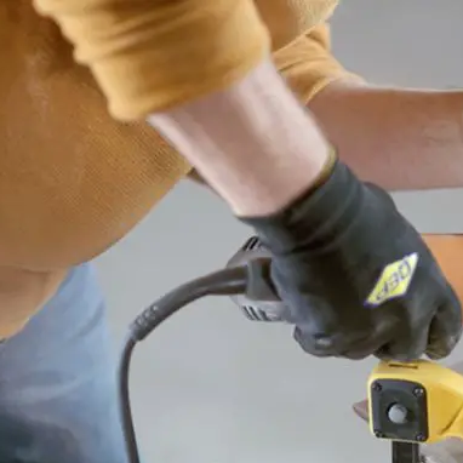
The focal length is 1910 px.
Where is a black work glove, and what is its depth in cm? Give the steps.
Position in the image: (356, 275)
Edge pixels: (285, 209), (446, 355)
Size in pixels = sqrt((446 - 285)^2 + (355 - 209)^2) = 217 px
Real size ≈ 14.8 cm
Distance = focal length * real size / size in pixels = 1910 * 14.8 / 217 = 130.3 cm
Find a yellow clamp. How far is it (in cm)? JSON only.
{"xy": [457, 417], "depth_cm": 140.1}
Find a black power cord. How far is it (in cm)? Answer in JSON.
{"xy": [138, 335], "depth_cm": 135.1}
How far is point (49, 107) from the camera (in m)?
1.262
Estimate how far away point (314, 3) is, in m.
1.382
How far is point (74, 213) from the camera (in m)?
1.303
